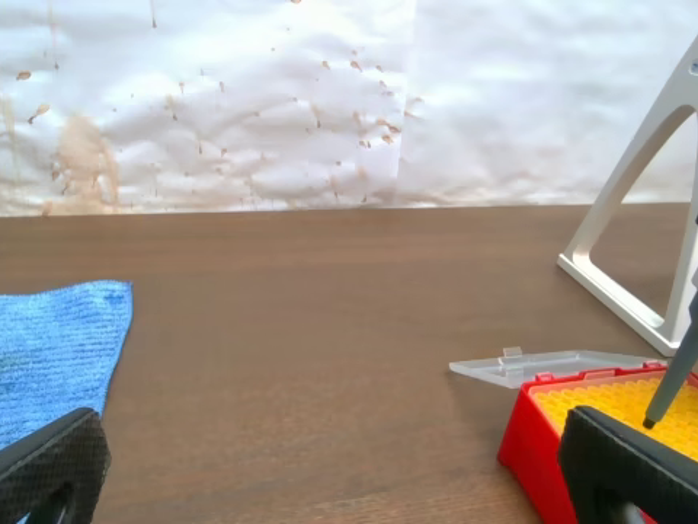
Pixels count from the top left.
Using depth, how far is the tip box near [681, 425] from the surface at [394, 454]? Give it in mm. About 164mm, straight-line.
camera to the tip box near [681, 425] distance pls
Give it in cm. About 27.4cm from the camera.
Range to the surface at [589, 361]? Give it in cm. The surface at [589, 361] sits about 40.2cm away.
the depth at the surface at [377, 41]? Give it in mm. The surface at [377, 41] sits about 566mm away.
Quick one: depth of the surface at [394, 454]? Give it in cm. Close to 30.3cm.
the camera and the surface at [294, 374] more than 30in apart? no
